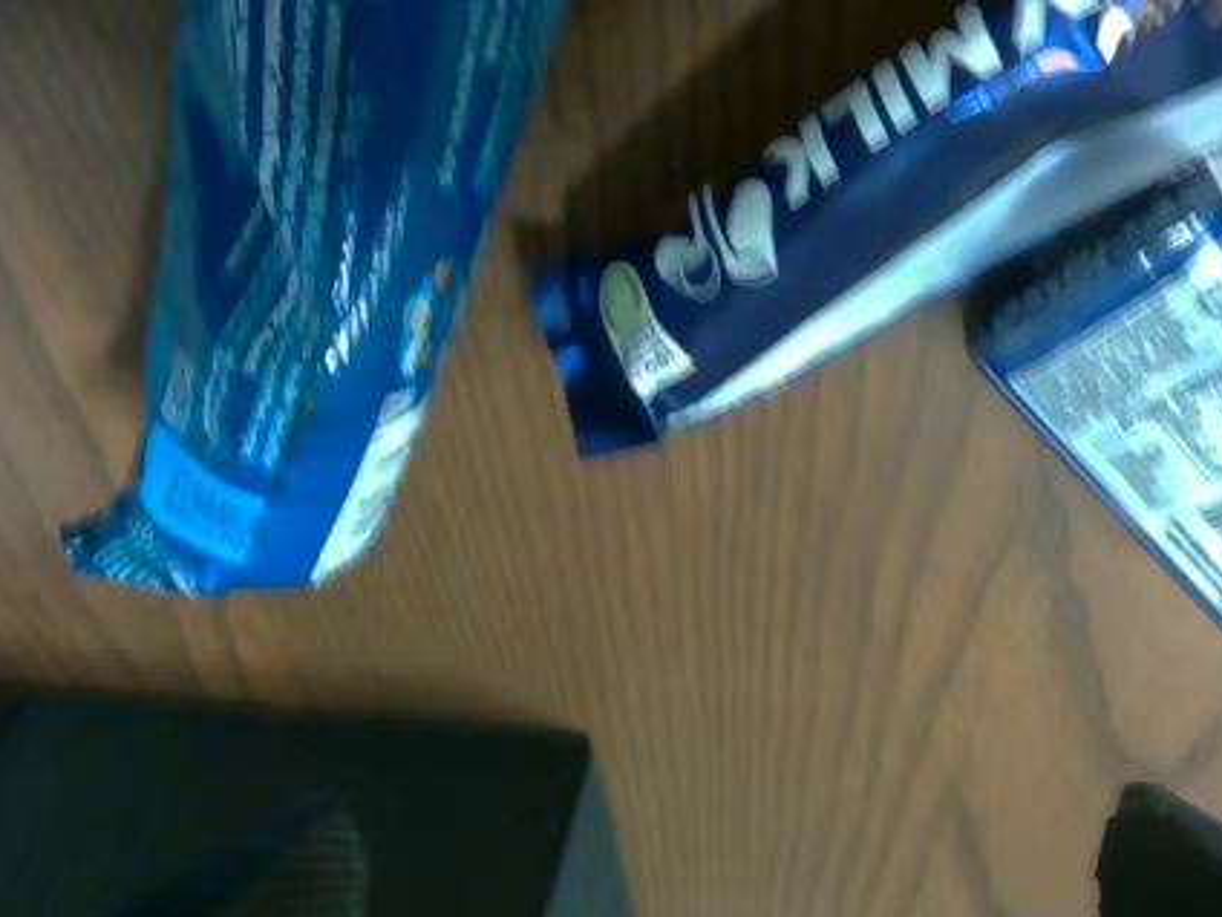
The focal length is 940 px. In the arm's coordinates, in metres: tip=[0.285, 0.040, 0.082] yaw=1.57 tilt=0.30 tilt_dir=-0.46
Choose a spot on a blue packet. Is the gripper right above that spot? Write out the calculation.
Blue packet: at (350, 99)
Where the gripper would land: (800, 366)
Offset right in the picture ≈ -0.052 m
Offset up in the picture ≈ 0.055 m
Picture right, in the arm's axes = (cos(yaw), sin(yaw)) = (cos(1.57), sin(1.57)) = (0.001, 1.000)
Picture up, in the arm's axes = (-sin(yaw), cos(yaw)) = (-1.000, 0.001)
Move = offset right × picture right + offset up × picture up = -0.052 × (0.001, 1.000) + 0.055 × (-1.000, 0.001) = (-0.055, -0.052) m
Target = tip + move = (0.285, 0.040) + (-0.055, -0.052) = (0.230, -0.012) m
Distance to move = √((-0.055)² + (-0.052)²) = 0.076 m
Lined up (within 0.02 m)? 0.076 ≥ 0.02, so no
